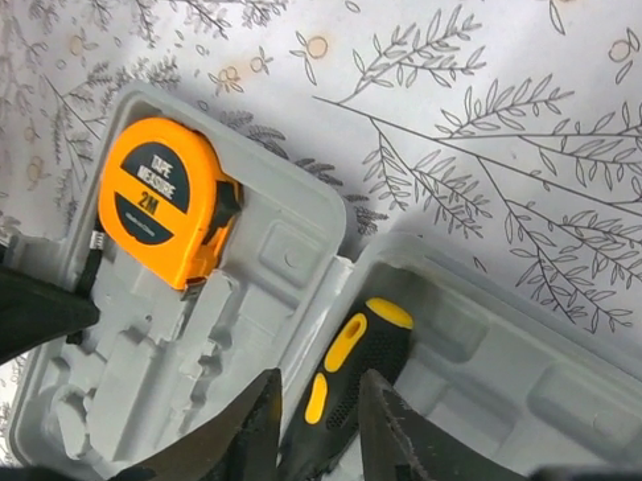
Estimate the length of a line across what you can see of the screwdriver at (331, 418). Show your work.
Physical span ≈ 2.3 cm
Opposite edges: (301, 398), (354, 433)
Span in the image = √((354 − 301)² + (433 − 398)²) = 64 px
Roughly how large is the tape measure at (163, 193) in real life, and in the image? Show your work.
Physical span ≈ 6.0 cm
Opposite edges: (110, 153), (225, 239)
Span in the image = √((225 − 110)² + (239 − 153)²) = 144 px
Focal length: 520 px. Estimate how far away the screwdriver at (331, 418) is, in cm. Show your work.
Distance from the camera = focal length × physical span / span in the image = 520 × 2.3 / 64 = 18.7 cm
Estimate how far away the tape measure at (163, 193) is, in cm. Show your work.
Distance from the camera = focal length × physical span / span in the image = 520 × 6.0 / 144 = 21.7 cm
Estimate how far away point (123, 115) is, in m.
0.224
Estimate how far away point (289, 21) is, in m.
0.202
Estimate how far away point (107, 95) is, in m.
0.246
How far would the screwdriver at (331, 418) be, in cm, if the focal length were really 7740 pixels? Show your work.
Distance from the camera = focal length × physical span / span in the image = 7740 × 2.3 / 64 = 278.2 cm
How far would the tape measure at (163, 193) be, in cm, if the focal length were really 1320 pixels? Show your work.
Distance from the camera = focal length × physical span / span in the image = 1320 × 6.0 / 144 = 55.0 cm
